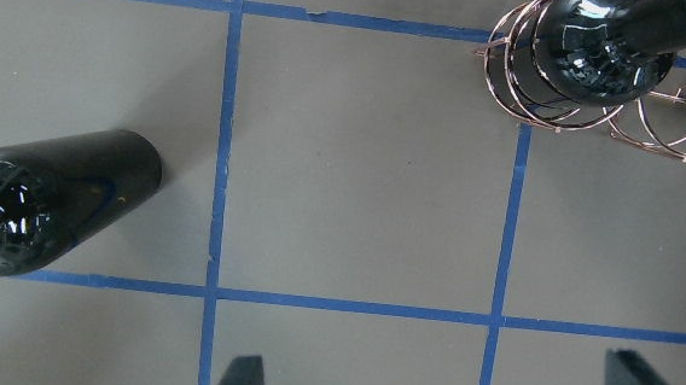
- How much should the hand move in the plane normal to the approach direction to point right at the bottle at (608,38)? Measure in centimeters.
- 9.3 cm to the right; 10.6 cm up
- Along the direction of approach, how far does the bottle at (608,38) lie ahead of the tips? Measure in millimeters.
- 119 mm
